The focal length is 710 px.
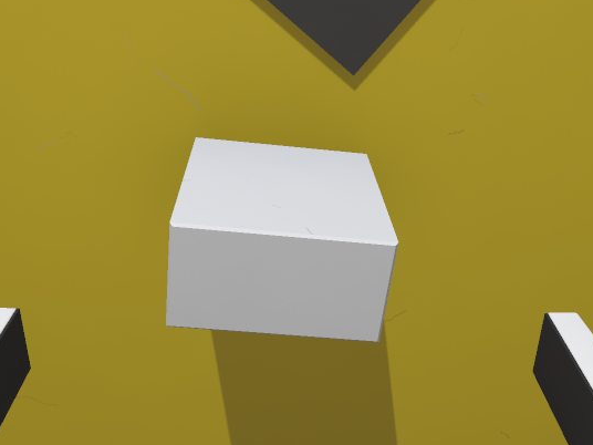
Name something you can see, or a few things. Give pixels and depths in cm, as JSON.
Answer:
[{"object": "box", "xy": [279, 242], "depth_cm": 19.4}]

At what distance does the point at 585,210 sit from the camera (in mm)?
276

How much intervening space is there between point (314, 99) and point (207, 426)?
15.5 cm

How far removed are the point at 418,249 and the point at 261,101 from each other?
3.38 inches

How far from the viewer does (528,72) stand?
252 millimetres

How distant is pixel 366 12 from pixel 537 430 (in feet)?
0.669

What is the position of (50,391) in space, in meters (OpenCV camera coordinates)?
(-0.106, 0.073, 0.304)

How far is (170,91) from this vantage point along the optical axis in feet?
0.822

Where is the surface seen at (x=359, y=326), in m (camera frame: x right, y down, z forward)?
(0.018, 0.030, 0.206)

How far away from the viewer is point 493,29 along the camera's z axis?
0.804ft

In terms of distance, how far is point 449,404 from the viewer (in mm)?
314

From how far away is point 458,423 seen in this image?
318 millimetres

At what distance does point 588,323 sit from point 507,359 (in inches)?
1.44

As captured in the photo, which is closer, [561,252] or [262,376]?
[561,252]

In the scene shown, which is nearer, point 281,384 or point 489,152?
point 489,152

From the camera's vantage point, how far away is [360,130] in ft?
0.849

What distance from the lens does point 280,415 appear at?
31.3 centimetres

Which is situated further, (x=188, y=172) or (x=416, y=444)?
(x=416, y=444)
